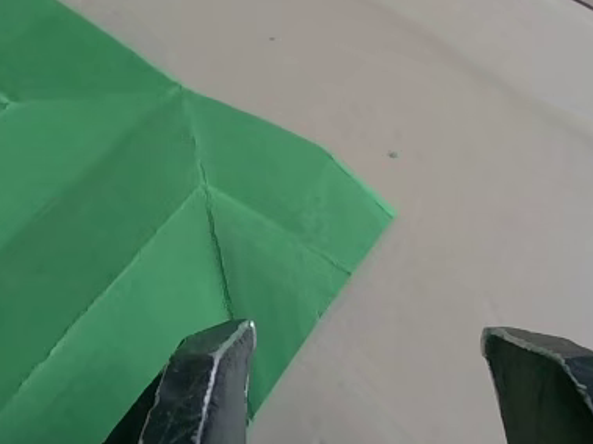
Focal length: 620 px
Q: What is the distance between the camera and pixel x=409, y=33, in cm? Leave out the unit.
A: 18.4
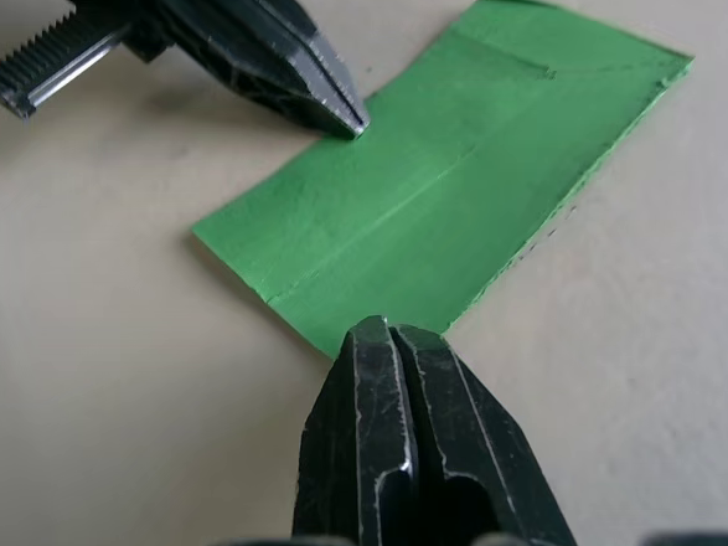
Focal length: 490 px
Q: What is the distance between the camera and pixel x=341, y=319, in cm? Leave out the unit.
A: 12.1
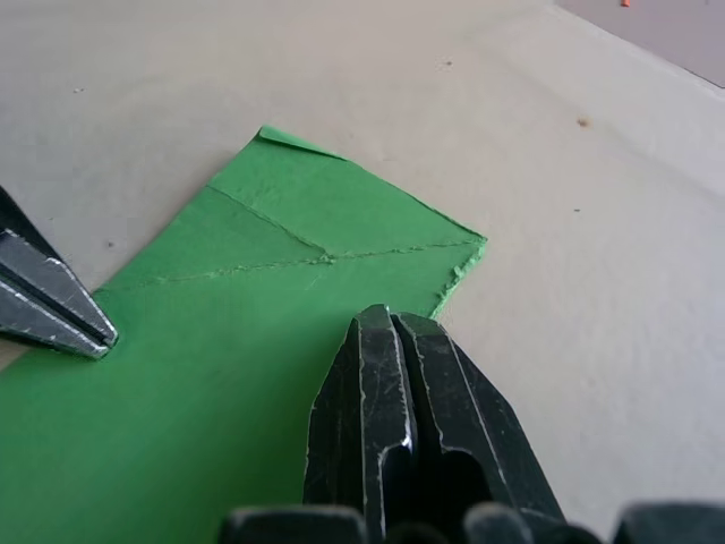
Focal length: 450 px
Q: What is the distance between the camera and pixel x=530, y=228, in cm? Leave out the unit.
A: 12.7
